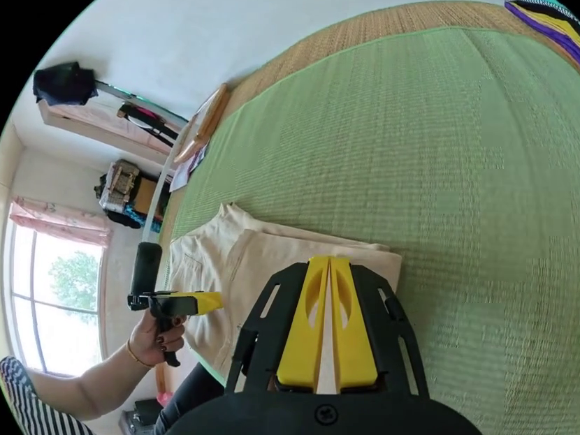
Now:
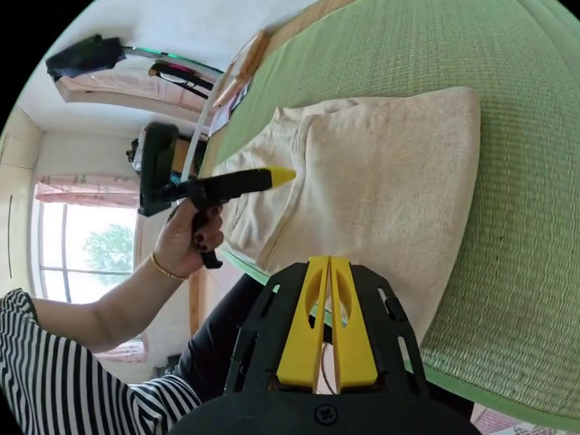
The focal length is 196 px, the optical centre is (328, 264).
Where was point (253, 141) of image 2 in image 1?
[204, 228]
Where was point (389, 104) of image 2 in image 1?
[316, 247]
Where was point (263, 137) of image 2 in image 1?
[212, 230]
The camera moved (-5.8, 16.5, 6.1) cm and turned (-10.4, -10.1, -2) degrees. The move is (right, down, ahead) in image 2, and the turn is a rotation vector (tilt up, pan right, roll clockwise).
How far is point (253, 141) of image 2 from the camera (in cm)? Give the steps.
Match in image 1: (204, 228)
Lens distortion: too large to triangulate
Depth ≈ 55.5 cm
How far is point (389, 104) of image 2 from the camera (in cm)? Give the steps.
Match in image 1: (316, 247)
Lens distortion: too large to triangulate
Depth ≈ 23.4 cm
